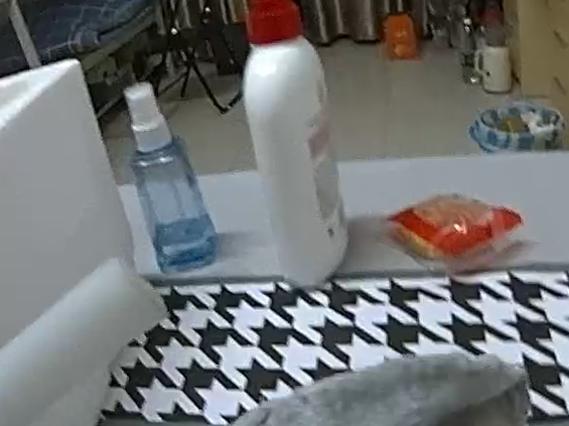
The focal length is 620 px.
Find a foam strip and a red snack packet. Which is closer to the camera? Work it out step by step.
Foam strip: at (58, 348), depth ≈ 13.3 cm
Red snack packet: at (456, 228), depth ≈ 36.7 cm
Comparison: 13.3 < 36.7
Answer: foam strip
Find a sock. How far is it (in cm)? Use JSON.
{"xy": [401, 419], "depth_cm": 10.6}
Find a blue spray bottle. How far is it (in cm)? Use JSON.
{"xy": [169, 197], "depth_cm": 39.2}
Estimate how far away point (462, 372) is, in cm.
11.7
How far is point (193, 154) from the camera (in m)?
2.53
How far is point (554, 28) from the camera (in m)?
1.78
